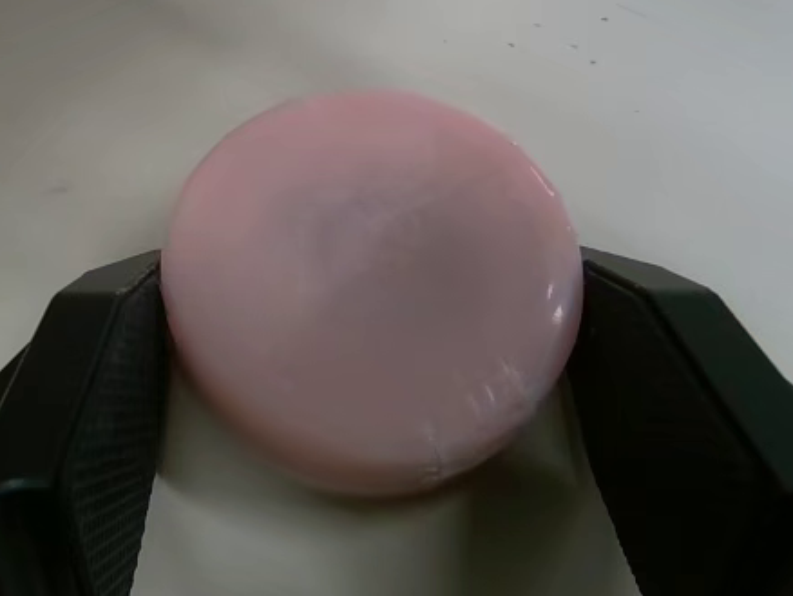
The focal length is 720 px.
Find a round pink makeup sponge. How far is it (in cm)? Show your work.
Location: (370, 288)
Opposite edges: (207, 156), (535, 407)
Size in the image = √((535 − 207)² + (407 − 156)²) = 413 px
Physical size ≈ 4.9 cm
Distance from the camera = focal length × physical size / size in the image = 720 × 4.9 / 413 = 8.5 cm
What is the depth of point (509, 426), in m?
0.078
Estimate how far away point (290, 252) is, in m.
0.084
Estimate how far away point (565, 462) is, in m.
0.085
